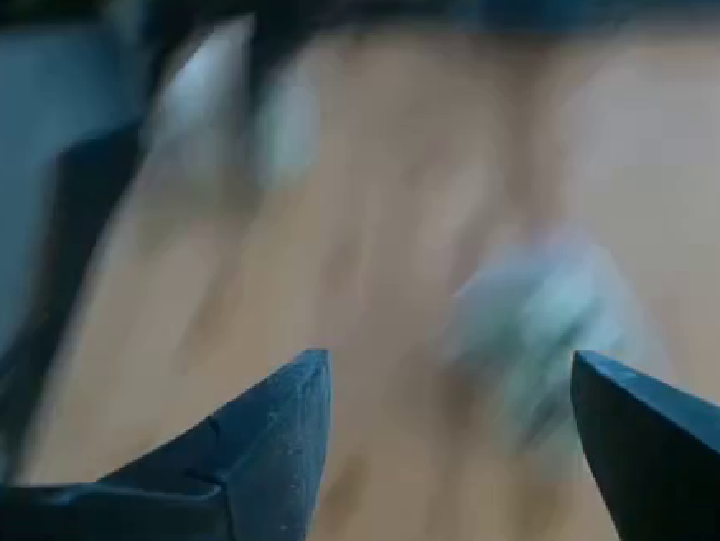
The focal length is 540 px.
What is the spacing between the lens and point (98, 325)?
0.453 meters

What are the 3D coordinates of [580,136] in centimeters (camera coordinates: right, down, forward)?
(20.0, -12.1, 46.7)

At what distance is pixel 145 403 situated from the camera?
0.416 metres

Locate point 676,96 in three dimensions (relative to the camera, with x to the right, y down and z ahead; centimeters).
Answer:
(29.4, -16.2, 47.2)

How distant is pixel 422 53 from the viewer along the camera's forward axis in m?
0.539

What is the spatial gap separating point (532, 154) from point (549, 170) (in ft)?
0.073

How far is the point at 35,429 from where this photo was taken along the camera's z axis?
42.0 cm

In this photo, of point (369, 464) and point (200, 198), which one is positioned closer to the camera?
point (369, 464)

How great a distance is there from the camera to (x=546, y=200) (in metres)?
0.444

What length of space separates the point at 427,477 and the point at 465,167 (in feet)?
0.861

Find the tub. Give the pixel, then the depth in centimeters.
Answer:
[539,317], 39.9 centimeters

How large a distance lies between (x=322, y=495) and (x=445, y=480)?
8.5cm

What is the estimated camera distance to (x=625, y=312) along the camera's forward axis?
39.0 cm

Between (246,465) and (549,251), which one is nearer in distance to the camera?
(246,465)

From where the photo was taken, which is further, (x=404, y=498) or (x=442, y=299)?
(x=442, y=299)

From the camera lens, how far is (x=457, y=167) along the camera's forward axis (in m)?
0.472

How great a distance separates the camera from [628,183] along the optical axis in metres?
0.439

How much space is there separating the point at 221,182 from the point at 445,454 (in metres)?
0.311
